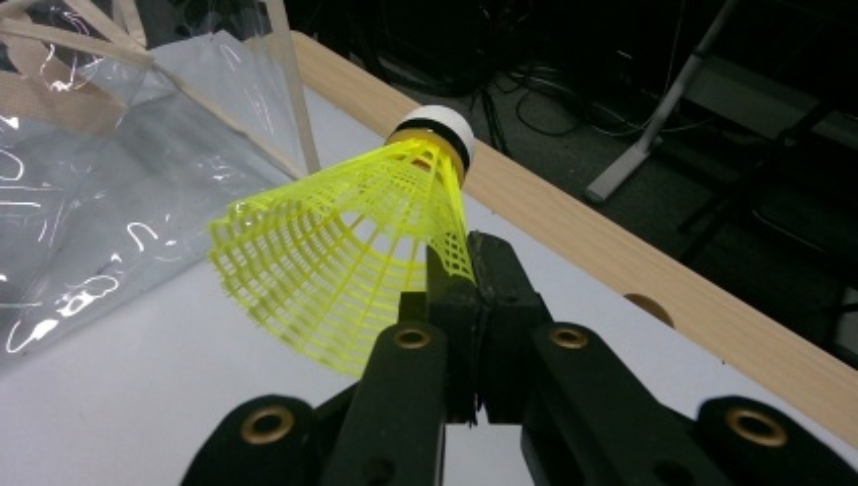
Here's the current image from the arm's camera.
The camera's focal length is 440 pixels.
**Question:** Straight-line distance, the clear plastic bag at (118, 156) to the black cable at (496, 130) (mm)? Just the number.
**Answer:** 1353

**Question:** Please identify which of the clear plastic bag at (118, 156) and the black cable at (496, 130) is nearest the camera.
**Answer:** clear plastic bag

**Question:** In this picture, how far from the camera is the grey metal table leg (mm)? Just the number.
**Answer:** 1527

